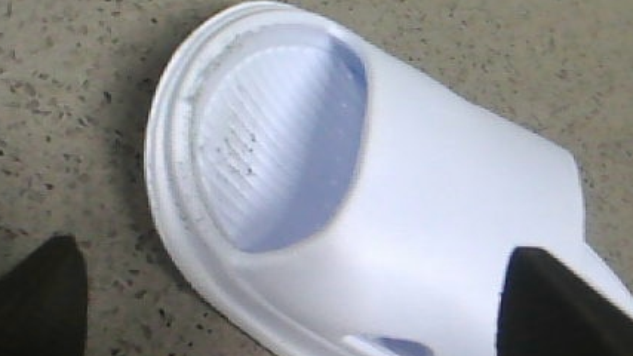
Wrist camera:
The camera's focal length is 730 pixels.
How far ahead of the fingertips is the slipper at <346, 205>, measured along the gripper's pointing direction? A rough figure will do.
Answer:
About 6 centimetres along the axis.
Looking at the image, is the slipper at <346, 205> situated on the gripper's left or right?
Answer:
That's right.
